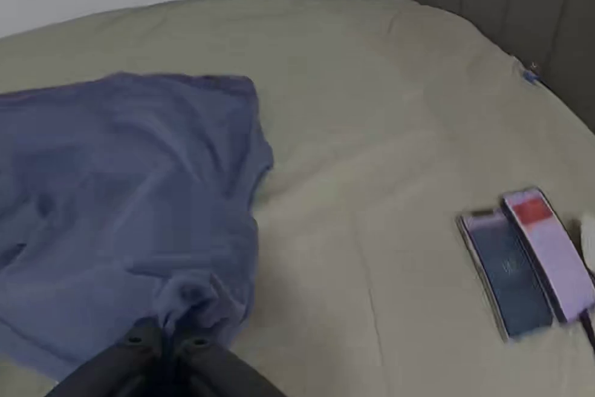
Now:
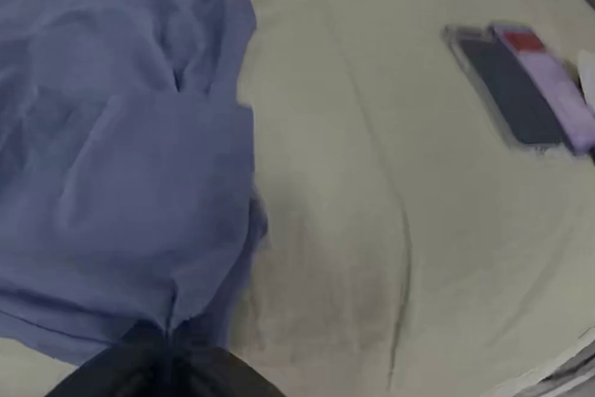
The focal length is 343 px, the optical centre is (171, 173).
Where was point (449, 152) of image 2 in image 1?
[447, 361]
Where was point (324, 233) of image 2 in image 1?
out of view
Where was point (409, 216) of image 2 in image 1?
out of view
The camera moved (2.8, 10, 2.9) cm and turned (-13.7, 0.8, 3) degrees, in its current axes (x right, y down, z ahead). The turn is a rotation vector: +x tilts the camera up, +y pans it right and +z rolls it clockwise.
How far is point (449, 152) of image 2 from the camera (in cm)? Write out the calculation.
Same point in image 1: (447, 361)
Lens distortion: too large to triangulate
Depth ≈ 18.2 cm
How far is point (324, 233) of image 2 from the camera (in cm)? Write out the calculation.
Same point in image 1: out of view, so can't triangulate
Depth ≈ 17.4 cm
